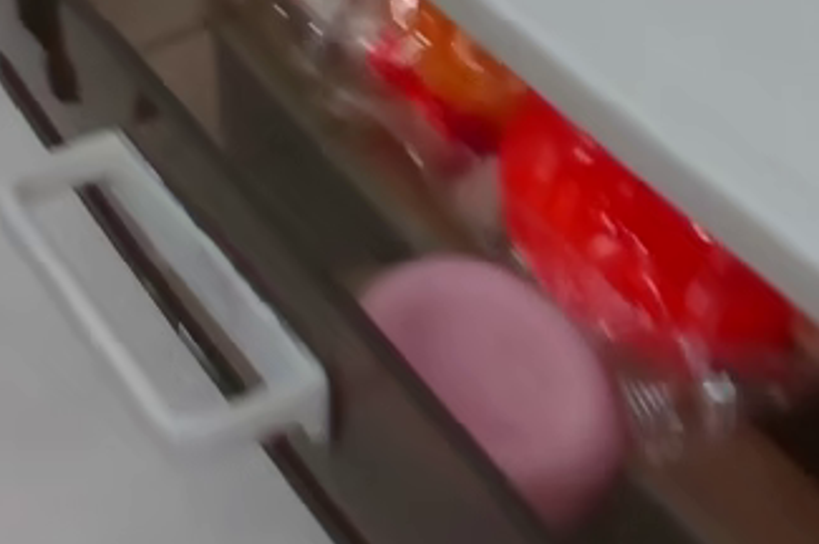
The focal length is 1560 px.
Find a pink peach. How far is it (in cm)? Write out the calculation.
Pixel: (505, 384)
Edges: (419, 259), (610, 483)
Apparent span = sqrt((610 - 419)**2 + (483 - 259)**2) = 294 px
Real span ~ 6.6 cm
Depth = focal length * real span / apparent span = 1560 * 6.6 / 294 = 35.0 cm
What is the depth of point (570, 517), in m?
0.344
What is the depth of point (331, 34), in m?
0.448
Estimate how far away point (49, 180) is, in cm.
38.4
